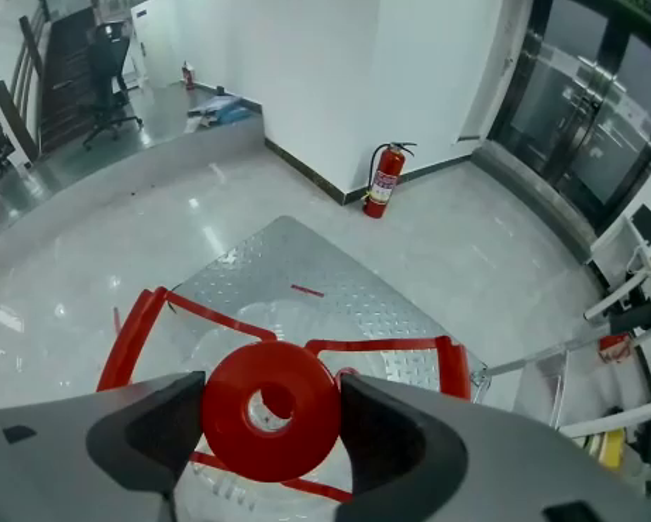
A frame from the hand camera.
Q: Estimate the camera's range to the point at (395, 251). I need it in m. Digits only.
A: 1.198
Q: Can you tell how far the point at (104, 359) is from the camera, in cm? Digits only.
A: 54.6
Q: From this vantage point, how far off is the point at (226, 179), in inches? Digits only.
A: 54.4
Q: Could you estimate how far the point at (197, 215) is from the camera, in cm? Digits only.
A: 112.9
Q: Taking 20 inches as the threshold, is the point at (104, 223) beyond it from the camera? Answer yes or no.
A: Yes.
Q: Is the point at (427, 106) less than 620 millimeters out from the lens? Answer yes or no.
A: No.
